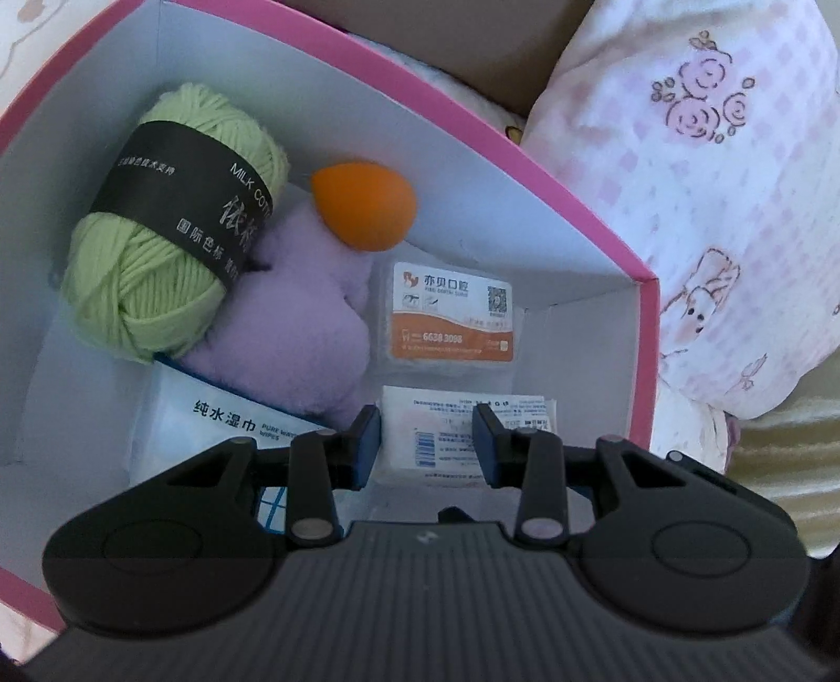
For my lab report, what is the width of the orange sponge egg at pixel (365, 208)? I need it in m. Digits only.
0.048
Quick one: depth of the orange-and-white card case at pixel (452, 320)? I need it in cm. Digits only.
20.8
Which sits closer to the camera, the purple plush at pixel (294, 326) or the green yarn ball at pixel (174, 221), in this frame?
green yarn ball
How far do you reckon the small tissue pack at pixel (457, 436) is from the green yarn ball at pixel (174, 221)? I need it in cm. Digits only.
13.1
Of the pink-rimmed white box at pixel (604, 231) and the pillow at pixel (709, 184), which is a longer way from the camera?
pillow
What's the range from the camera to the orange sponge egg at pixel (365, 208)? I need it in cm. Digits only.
17.0
